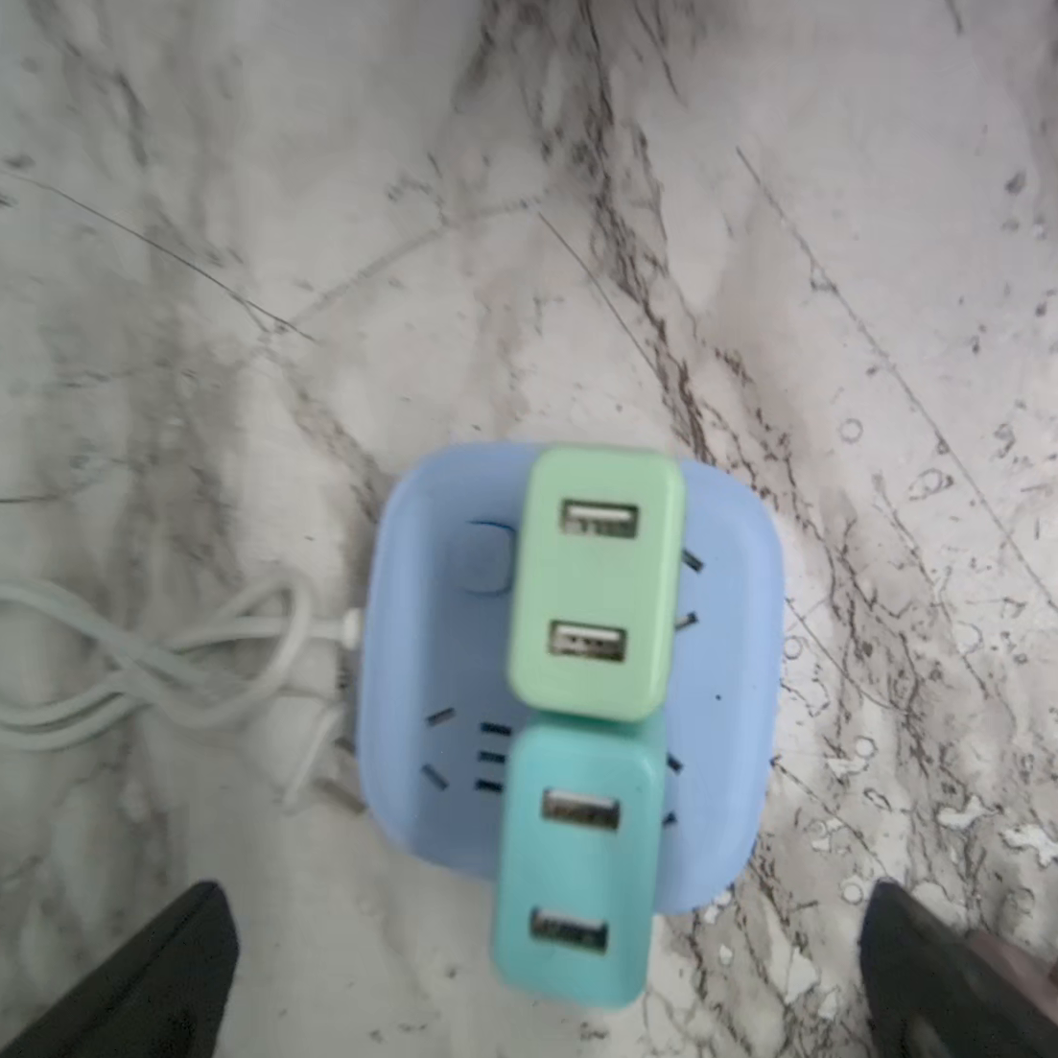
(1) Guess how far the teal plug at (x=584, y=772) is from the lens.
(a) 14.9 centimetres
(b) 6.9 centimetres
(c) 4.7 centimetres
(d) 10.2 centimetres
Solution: (d) 10.2 centimetres
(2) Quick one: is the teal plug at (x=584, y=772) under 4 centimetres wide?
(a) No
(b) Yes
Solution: (b) Yes
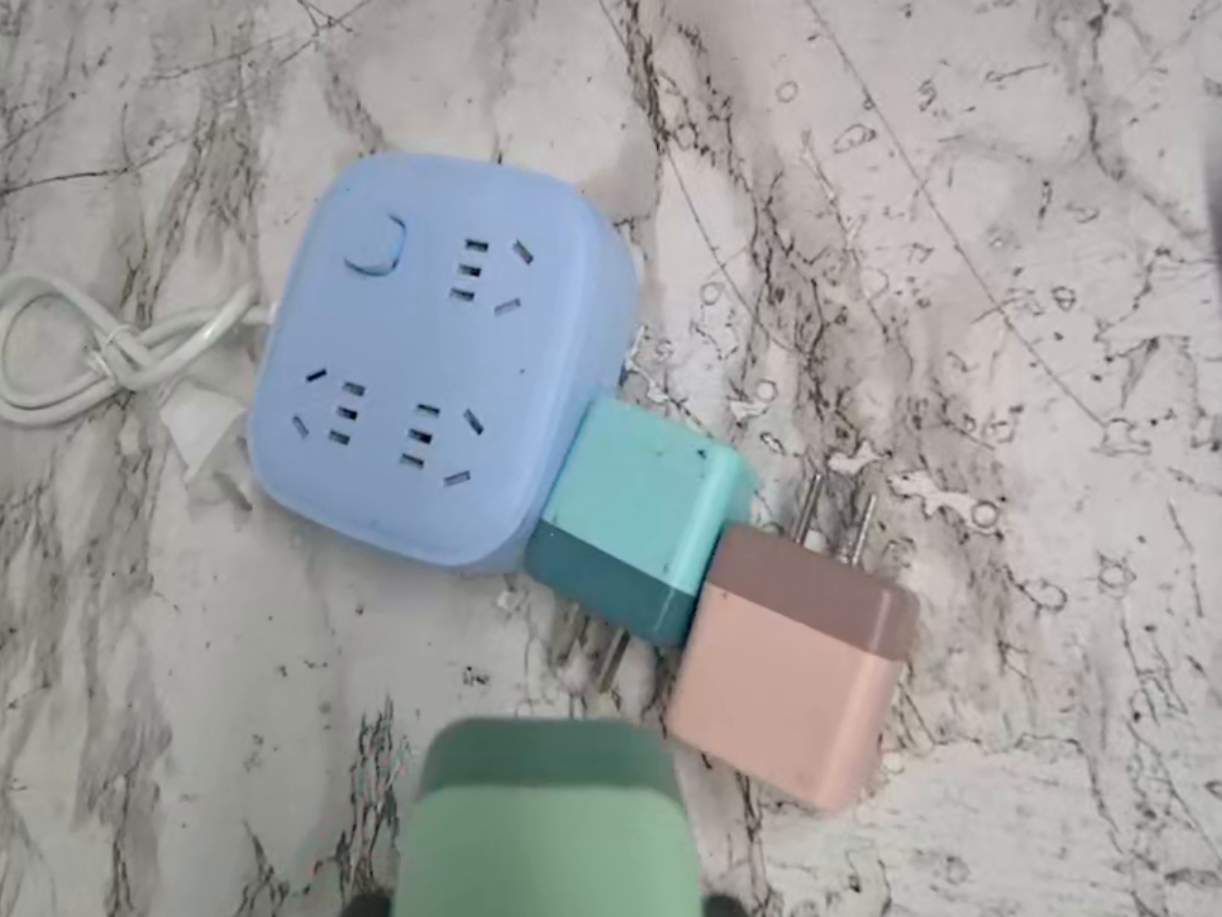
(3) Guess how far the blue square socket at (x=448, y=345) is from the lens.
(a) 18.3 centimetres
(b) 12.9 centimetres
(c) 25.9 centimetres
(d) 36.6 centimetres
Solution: (c) 25.9 centimetres
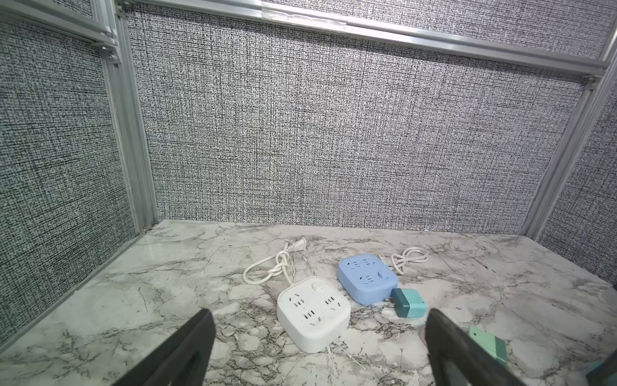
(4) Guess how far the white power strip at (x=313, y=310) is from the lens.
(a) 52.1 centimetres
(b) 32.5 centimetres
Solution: (b) 32.5 centimetres
